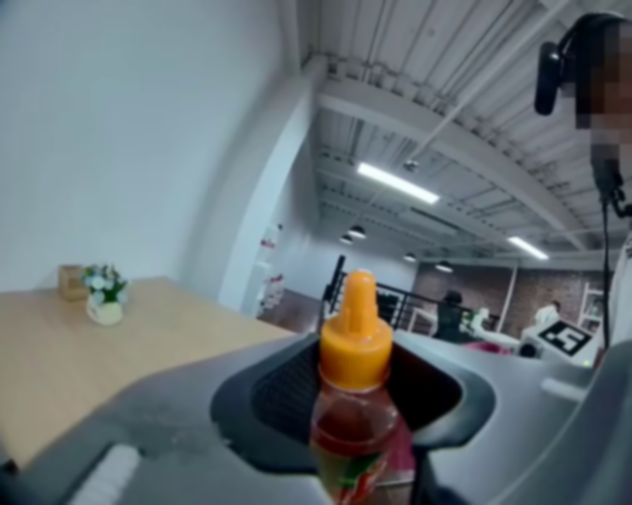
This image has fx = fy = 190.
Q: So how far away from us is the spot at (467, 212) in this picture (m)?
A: Roughly 3.15 m
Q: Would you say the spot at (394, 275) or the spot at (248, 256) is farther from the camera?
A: The spot at (394, 275)
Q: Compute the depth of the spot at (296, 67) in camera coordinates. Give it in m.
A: Roughly 1.20 m
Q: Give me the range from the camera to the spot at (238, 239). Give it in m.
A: Roughly 1.36 m
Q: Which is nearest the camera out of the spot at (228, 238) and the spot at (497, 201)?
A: The spot at (228, 238)
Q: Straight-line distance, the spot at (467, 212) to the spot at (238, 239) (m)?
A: Roughly 4.16 m
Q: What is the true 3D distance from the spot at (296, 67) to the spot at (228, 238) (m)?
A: Roughly 1.53 m
